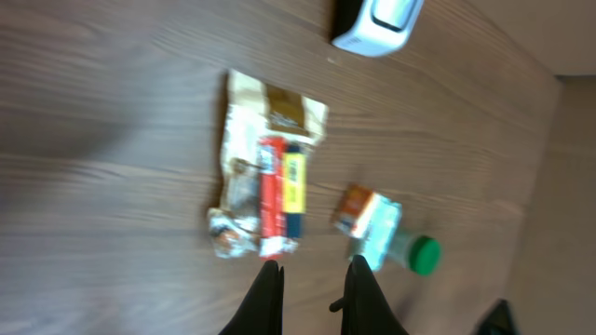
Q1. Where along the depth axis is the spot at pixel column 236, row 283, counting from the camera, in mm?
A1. I'd say 412 millimetres.

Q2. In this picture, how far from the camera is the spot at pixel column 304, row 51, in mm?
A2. 398 millimetres or so.

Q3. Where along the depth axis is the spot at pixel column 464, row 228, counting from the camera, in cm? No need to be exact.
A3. Around 73 centimetres.

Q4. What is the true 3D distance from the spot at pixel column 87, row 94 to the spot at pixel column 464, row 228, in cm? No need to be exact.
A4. My estimate is 78 centimetres.

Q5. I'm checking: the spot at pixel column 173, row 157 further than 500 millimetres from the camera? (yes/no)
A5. No.

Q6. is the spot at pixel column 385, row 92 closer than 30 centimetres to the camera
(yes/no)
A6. No.

